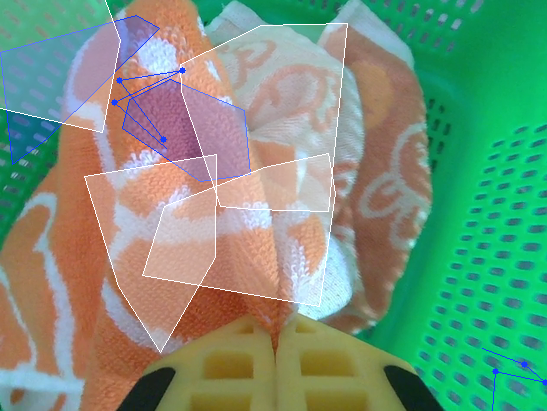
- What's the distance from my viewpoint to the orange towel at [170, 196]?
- 4 in
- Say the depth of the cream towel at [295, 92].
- 6 in
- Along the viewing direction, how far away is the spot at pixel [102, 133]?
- 4 in
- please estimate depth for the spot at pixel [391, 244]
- 6 in
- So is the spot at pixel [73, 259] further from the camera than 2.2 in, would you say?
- yes
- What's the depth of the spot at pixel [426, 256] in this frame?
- 7 in
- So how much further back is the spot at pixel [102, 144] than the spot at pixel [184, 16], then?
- 1 in
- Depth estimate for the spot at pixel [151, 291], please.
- 4 in
